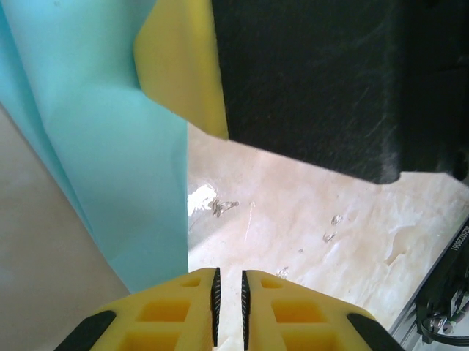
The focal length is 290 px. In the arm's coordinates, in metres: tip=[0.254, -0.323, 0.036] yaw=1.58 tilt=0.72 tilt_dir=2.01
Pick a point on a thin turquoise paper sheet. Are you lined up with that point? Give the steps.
Thin turquoise paper sheet: pixel (113, 148)
Going straight down, the gripper lands at: (196, 259)
Offset right in the picture: about -0.028 m
Offset up in the picture: about 0.044 m
Picture right, in the arm's axes = (cos(yaw), sin(yaw)) = (cos(1.58), sin(1.58)) = (-0.009, 1.000)
Picture up, in the arm's axes = (-sin(yaw), cos(yaw)) = (-1.000, -0.009)
Move = offset right * picture right + offset up * picture up = -0.028 * (-0.009, 1.000) + 0.044 * (-1.000, -0.009) = (-0.044, -0.028) m
Goal = tip + move = (0.254, -0.323) + (-0.044, -0.028) = (0.210, -0.351) m
Distance to move = sqrt((-0.044)^2 + (-0.028)^2) = 0.052 m
Lined up (within 0.02 m)? 0.052 >= 0.02, so no
